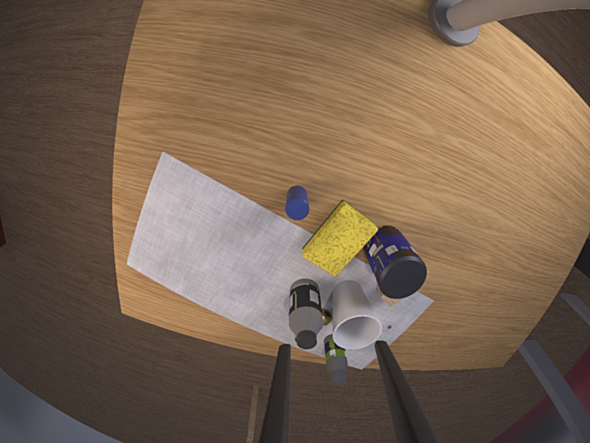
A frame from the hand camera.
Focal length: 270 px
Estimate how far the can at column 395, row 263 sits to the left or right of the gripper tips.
112 mm to the right

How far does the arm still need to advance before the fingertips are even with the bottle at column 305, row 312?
231 mm

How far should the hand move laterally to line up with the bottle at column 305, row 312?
6 mm to the left

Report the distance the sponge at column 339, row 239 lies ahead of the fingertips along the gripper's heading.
291 mm

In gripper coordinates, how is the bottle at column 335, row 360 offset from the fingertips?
55 mm to the right, 309 mm down, 258 mm forward

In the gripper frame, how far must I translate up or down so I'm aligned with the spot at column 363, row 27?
257 mm up

